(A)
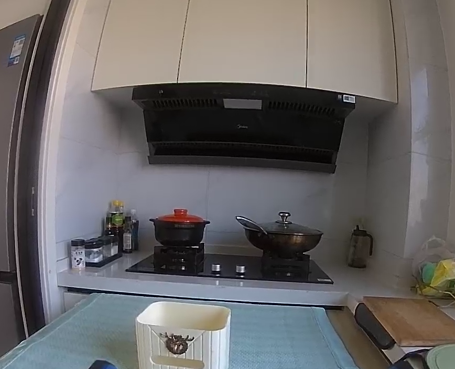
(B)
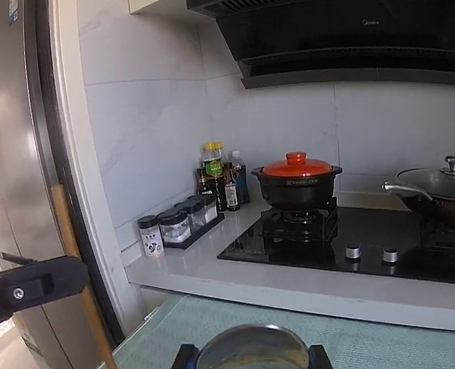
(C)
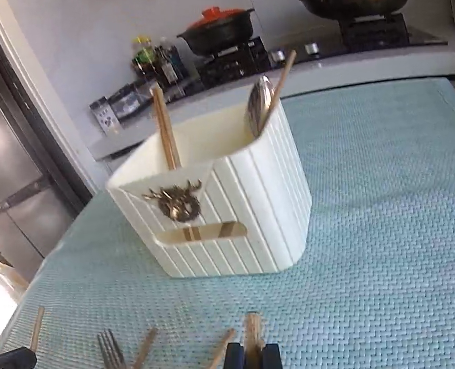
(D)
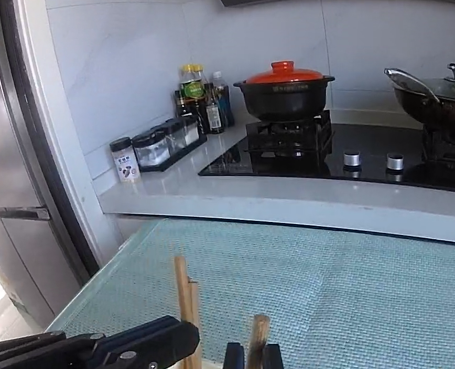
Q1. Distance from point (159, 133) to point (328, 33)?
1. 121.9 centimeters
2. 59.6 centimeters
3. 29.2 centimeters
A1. 2

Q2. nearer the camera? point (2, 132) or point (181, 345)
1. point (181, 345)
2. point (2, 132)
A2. 1

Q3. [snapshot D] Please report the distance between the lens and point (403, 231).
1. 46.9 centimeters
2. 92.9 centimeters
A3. 1

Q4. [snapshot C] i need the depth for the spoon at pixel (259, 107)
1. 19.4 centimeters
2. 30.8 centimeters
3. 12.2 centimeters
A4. 2

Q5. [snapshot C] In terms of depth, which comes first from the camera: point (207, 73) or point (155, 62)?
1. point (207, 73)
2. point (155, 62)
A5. 1

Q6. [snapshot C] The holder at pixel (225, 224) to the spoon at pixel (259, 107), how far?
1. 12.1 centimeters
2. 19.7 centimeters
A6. 1

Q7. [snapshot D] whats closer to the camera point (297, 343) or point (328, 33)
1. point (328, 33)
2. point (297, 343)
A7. 2

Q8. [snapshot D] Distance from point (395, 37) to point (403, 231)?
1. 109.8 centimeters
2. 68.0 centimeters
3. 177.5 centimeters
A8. 2

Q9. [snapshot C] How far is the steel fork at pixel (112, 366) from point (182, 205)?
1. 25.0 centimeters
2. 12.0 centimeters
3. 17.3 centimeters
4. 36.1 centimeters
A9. 3

